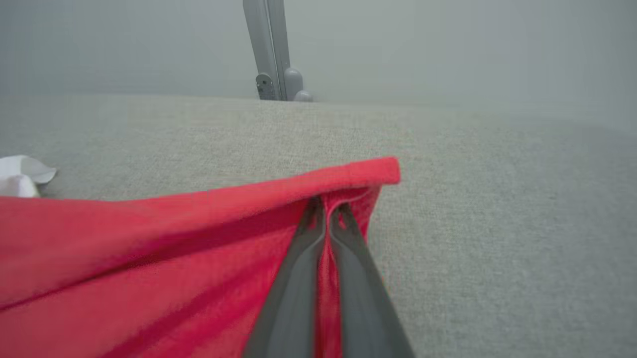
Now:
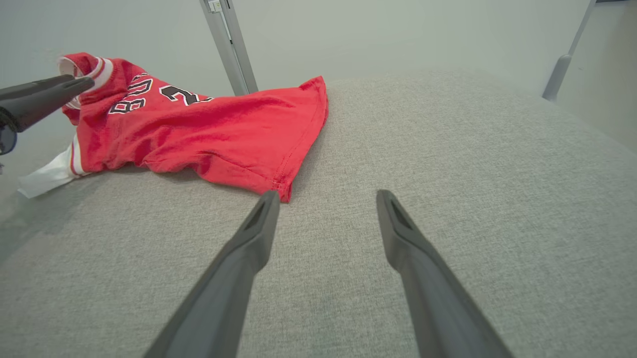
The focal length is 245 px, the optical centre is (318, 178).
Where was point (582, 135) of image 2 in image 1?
out of view
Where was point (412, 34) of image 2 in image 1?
[539, 32]
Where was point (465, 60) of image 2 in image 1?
[591, 88]
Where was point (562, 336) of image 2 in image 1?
out of view
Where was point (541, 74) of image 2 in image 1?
out of view
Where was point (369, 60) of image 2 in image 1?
[458, 55]
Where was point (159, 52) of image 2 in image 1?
out of view
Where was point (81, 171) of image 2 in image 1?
out of view
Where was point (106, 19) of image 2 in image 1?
out of view
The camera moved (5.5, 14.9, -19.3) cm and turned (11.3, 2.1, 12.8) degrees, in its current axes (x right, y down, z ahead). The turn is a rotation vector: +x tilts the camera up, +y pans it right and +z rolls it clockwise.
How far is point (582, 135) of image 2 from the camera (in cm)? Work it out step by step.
Same point in image 1: out of view, so can't triangulate
Depth ≈ 23.7 cm
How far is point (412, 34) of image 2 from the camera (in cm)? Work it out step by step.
Same point in image 1: (539, 32)
Lens distortion: too large to triangulate
Depth ≈ 66.8 cm
